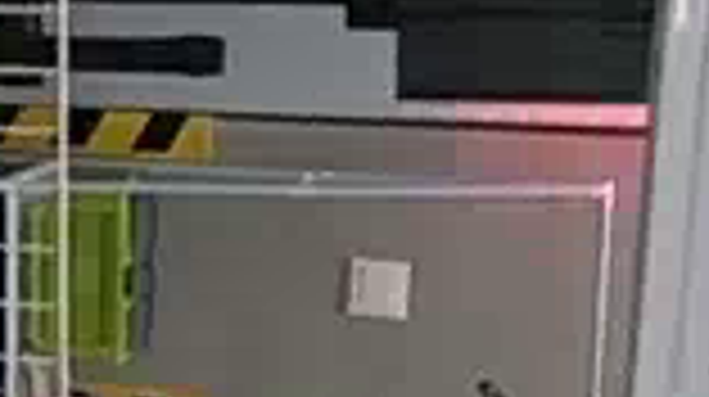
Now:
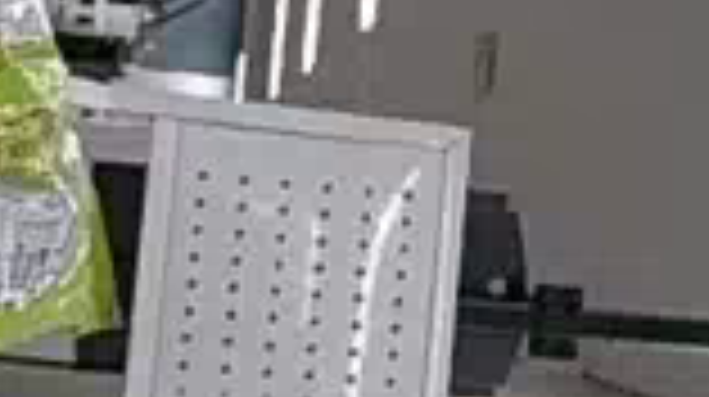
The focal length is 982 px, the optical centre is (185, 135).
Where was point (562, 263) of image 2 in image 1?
out of view
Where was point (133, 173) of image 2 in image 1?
out of view
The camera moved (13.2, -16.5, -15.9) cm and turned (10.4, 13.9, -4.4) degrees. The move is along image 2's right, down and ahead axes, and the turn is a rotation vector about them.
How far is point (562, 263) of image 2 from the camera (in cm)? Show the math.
Same point in image 1: out of view, so can't triangulate
Estimated depth ≈ 329.1 cm
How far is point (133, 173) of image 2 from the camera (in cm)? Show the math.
Same point in image 1: out of view, so can't triangulate
Estimated depth ≈ 160.2 cm
